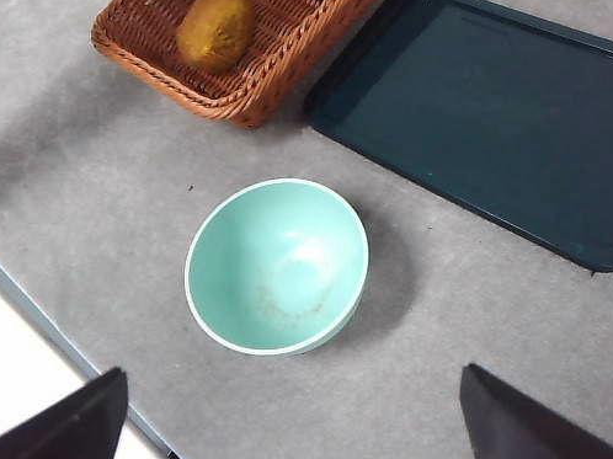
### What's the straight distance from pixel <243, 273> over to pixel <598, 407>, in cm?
23.4 centimeters

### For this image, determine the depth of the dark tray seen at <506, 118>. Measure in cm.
40.5 centimeters

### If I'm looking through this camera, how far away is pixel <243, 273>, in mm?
392 millimeters

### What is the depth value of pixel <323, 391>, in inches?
14.0 inches

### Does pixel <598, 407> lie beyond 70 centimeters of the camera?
no

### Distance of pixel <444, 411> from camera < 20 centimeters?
no

